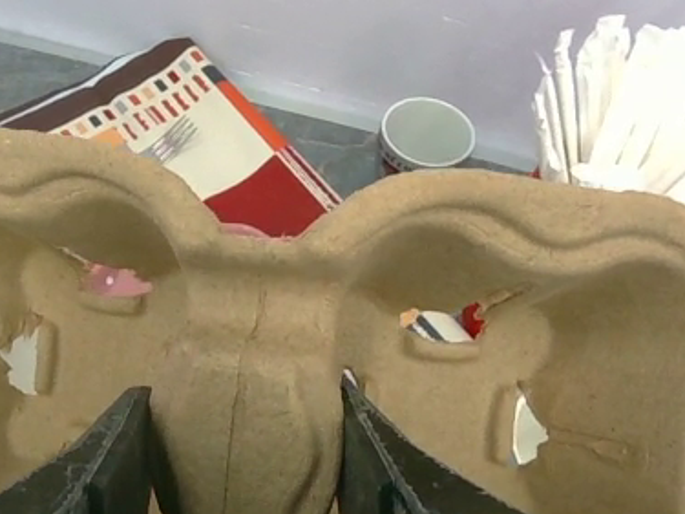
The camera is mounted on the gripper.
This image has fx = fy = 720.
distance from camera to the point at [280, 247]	12.8 centimetres
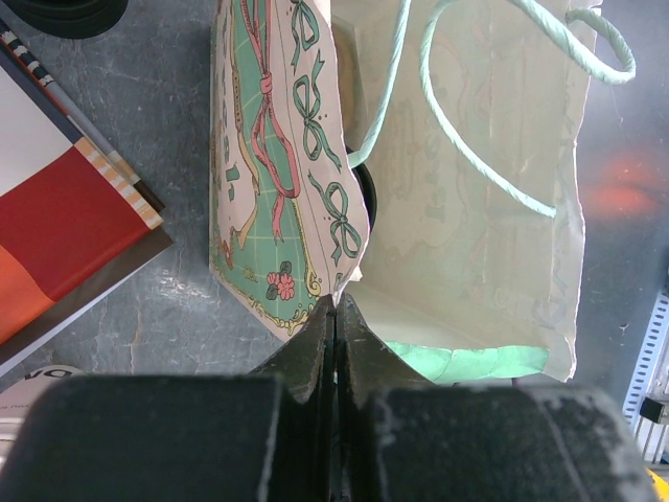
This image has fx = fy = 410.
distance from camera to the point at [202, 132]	35.2 centimetres
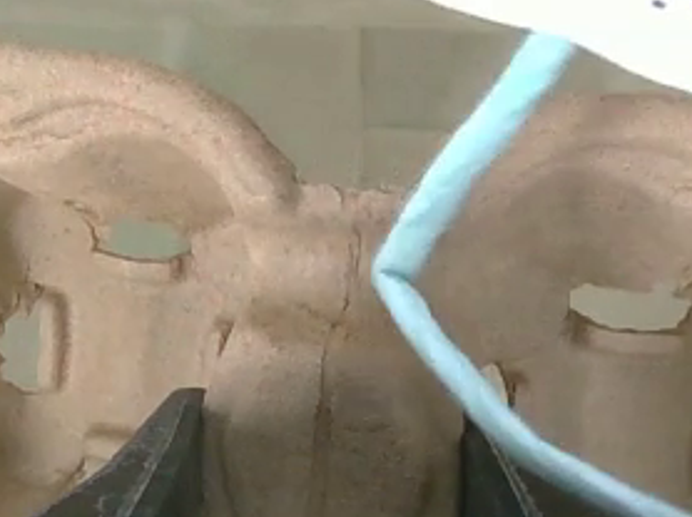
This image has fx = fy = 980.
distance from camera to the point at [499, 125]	12.8 centimetres
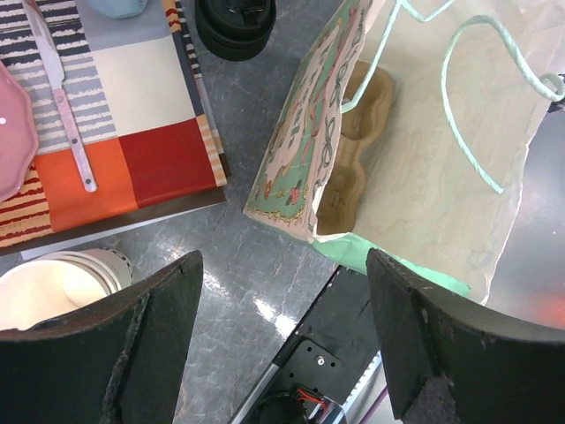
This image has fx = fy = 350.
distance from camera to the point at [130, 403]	8.3 centimetres
